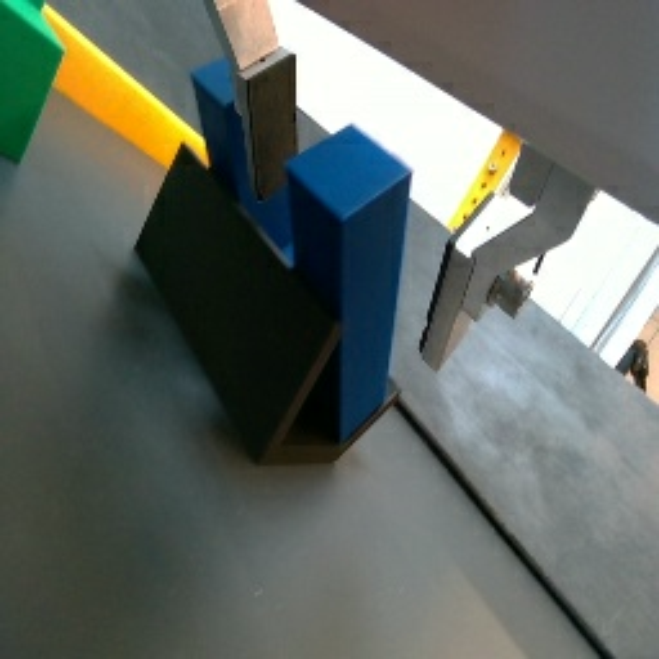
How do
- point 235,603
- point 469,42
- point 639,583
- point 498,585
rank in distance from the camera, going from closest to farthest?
1. point 469,42
2. point 235,603
3. point 498,585
4. point 639,583

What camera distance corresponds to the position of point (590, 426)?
357 millimetres

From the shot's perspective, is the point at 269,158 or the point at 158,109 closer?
the point at 269,158

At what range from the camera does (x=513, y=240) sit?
0.09 meters

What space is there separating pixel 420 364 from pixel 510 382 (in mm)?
85

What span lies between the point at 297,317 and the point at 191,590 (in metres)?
0.08

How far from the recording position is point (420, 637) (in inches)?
5.53

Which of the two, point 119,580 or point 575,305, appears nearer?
point 119,580

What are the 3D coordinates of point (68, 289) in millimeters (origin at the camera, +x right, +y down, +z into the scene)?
(-90, -11, 141)

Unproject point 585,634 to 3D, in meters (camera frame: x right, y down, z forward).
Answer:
(0.181, 0.156, 0.275)

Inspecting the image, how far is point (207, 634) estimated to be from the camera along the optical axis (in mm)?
86

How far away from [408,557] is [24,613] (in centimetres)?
14.6

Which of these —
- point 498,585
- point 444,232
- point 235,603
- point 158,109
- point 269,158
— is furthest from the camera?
point 444,232

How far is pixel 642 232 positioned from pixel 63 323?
24.61 inches

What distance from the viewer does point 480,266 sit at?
9.8 cm

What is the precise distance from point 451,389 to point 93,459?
32.7 cm

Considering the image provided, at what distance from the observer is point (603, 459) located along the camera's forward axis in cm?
33.9

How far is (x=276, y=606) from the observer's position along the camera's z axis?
106 mm

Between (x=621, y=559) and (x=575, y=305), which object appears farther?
(x=575, y=305)

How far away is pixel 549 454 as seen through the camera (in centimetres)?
34.0

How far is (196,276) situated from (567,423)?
1.108 ft

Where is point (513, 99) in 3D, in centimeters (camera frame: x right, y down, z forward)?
(3.0, -2.7, 6.2)

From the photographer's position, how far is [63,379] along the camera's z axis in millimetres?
110
